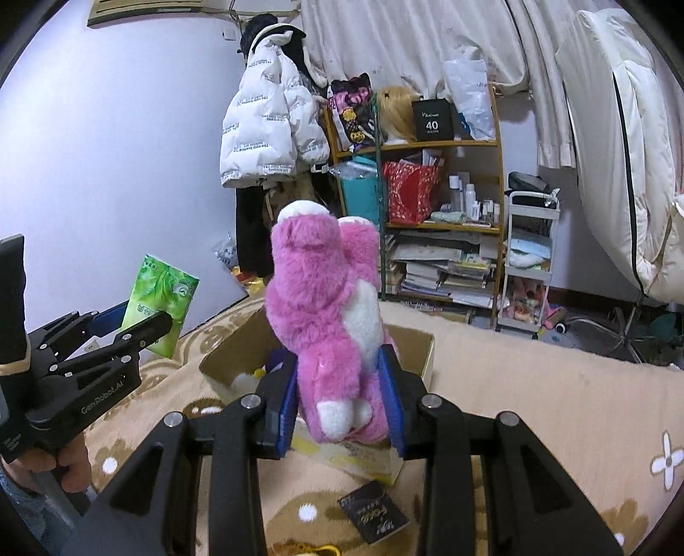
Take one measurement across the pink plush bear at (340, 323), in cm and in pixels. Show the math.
Physical span ~ 4.3 cm
Opposite edges: (274, 332), (381, 318)
Span in pixels = sqrt((381 - 274)**2 + (332 - 318)**2) = 108 px
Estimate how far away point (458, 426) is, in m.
0.061
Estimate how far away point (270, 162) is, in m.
0.849
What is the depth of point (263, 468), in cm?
25.7
